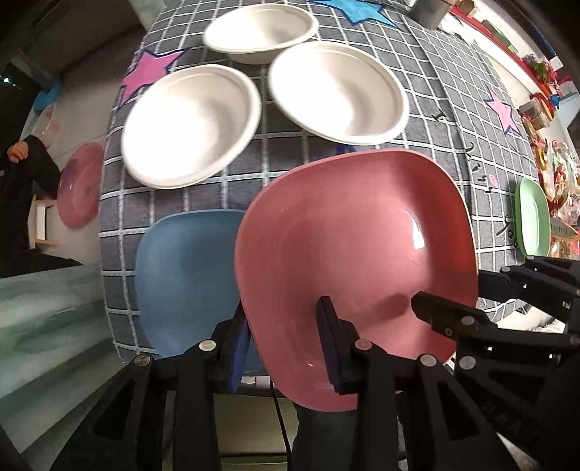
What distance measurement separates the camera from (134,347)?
6.23 inches

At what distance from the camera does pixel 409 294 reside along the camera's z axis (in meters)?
0.155

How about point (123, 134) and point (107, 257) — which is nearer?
point (123, 134)

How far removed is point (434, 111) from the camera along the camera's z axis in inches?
6.98

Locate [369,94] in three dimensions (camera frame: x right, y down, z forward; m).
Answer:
(0.076, -0.136, 0.156)

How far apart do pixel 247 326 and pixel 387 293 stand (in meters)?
0.107

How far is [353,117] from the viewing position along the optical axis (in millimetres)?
163

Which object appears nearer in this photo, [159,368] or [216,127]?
[159,368]

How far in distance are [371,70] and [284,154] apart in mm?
116

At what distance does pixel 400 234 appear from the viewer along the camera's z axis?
152 mm

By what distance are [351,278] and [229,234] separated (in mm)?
95

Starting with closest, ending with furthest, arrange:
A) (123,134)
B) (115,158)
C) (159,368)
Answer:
(159,368) < (123,134) < (115,158)

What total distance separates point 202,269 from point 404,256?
156mm

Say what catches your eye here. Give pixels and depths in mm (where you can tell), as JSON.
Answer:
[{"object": "blue plate", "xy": [185, 275], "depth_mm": 161}, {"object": "pink plate", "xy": [355, 261], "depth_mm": 151}, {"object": "green plate", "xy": [533, 217]}]

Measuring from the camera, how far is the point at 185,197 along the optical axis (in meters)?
0.162

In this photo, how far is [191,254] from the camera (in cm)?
16.1

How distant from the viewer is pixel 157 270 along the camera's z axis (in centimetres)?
15.8

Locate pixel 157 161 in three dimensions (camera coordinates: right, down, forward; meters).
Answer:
(-0.101, -0.067, 0.145)
